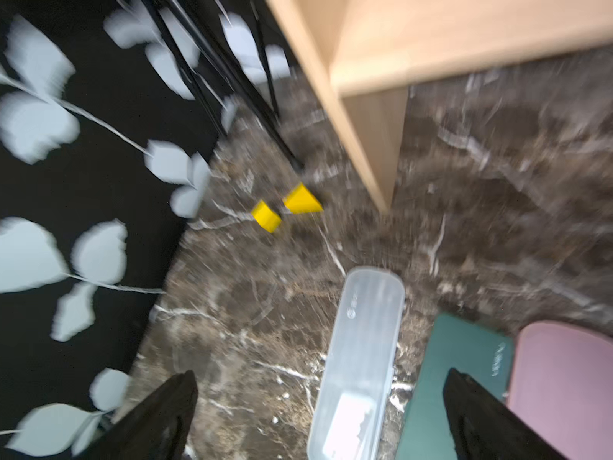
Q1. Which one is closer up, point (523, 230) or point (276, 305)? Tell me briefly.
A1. point (523, 230)

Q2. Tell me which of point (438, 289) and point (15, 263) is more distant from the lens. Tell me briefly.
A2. I'd go with point (15, 263).

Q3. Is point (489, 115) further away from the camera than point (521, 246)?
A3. yes

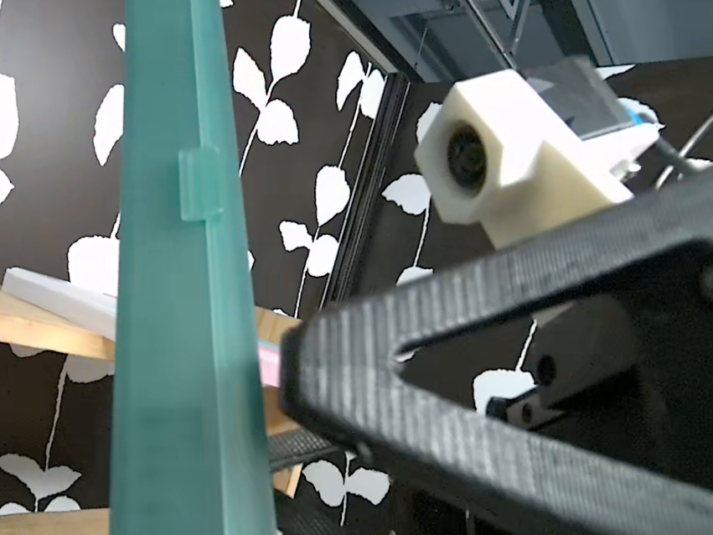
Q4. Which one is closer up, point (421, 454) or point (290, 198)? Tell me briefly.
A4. point (421, 454)

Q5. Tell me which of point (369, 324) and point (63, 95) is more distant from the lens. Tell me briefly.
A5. I'd go with point (63, 95).

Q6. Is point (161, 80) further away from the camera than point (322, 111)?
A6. no

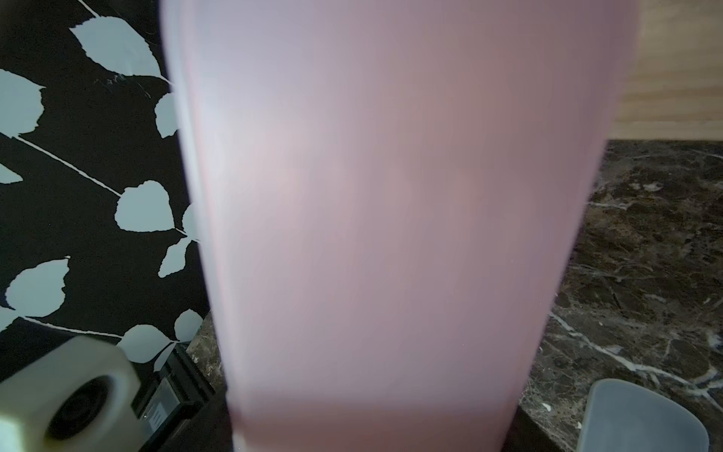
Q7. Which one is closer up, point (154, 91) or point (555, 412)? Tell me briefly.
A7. point (555, 412)

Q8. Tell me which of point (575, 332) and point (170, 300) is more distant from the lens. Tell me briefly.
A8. I'd go with point (170, 300).

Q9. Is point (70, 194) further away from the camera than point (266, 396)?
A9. yes

